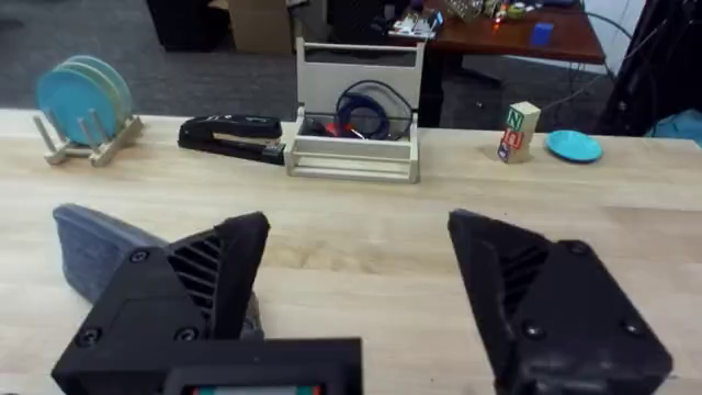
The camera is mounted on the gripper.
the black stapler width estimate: 6.4 cm
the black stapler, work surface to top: 6.1 cm
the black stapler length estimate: 15.3 cm
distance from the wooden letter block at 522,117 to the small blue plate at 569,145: 13.8 cm
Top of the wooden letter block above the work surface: 8.9 cm
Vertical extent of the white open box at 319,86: 10.9 cm
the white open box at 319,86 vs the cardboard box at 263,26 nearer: the white open box
